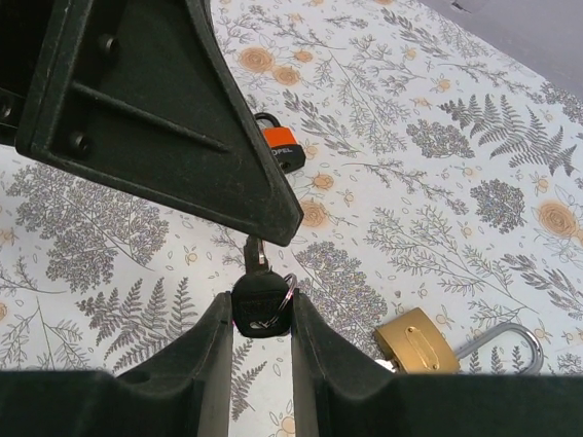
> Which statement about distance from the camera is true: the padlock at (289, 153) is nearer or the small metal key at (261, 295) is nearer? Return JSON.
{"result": "the small metal key is nearer"}
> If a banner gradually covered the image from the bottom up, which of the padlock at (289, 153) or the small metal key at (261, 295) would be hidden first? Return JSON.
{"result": "the small metal key"}
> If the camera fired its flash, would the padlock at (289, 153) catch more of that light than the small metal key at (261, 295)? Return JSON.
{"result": "no"}
